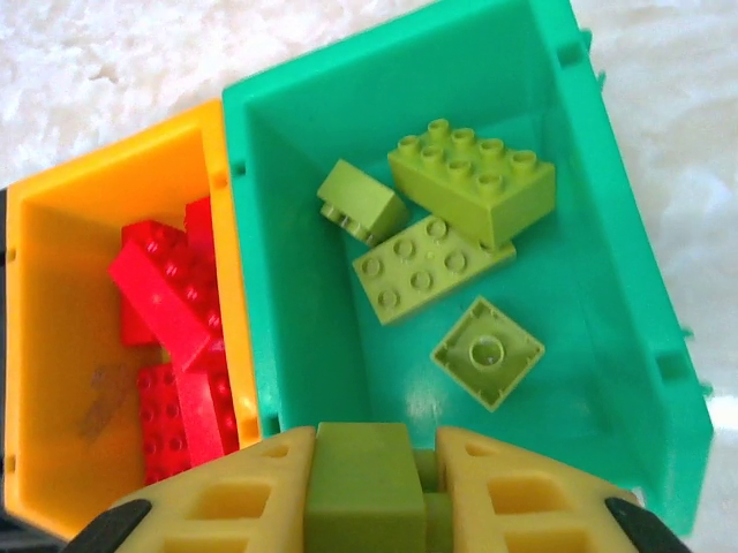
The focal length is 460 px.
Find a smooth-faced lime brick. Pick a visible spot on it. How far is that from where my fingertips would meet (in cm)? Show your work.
Where the fingertips would meet: at (372, 452), depth ≈ 9.3 cm
Smooth-faced lime brick: at (360, 490), depth ≈ 7.0 cm
Ahead = object depth − fingertip depth = 7.0 − 9.3 = -2.3 cm
Right of the fingertips ≈ -0.2 cm
Down from the fingertips ≈ -0.3 cm
Straight-line distance = √(ahead² + right² + down²) = √((-2.3)² + (-0.2)² + (-0.3)²) = 2.3 cm
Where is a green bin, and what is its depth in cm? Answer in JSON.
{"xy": [611, 346], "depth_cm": 14.6}
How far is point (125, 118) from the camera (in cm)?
30.1
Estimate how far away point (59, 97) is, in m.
0.327
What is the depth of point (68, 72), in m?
0.327
